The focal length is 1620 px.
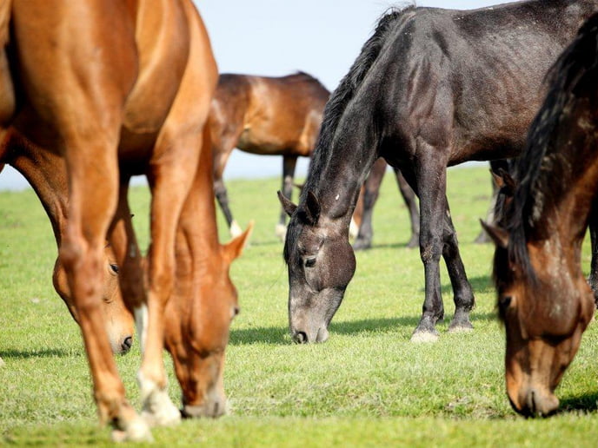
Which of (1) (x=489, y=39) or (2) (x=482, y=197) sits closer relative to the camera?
(1) (x=489, y=39)

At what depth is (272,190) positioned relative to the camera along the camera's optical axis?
62723 mm

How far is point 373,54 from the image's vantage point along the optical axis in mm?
15747

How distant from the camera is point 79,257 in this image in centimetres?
699

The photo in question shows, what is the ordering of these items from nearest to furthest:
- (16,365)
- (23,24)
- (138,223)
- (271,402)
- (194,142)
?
(23,24)
(194,142)
(271,402)
(16,365)
(138,223)

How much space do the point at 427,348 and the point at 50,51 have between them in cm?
732

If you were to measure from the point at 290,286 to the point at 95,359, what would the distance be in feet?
27.1

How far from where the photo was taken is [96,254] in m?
7.09

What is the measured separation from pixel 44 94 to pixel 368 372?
5459 mm

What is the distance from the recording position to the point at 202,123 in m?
8.32

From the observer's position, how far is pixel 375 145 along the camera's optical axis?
15.2 meters

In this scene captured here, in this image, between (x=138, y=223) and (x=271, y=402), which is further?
(x=138, y=223)

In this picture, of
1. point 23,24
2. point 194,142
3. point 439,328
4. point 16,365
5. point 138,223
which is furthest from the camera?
point 138,223

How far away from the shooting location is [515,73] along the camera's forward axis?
1570cm

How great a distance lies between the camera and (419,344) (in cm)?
1406

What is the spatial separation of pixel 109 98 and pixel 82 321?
98 centimetres

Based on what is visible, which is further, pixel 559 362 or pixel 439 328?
pixel 439 328

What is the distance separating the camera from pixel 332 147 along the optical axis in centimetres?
1518

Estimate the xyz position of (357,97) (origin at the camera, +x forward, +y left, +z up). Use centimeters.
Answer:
(1525, -55, 119)

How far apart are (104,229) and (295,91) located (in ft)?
101

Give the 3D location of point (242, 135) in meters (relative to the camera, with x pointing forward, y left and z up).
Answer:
(37.10, 1.31, 2.04)

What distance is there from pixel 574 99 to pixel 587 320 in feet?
4.07

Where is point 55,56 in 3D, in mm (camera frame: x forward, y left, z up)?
(6844, 1031, 707)
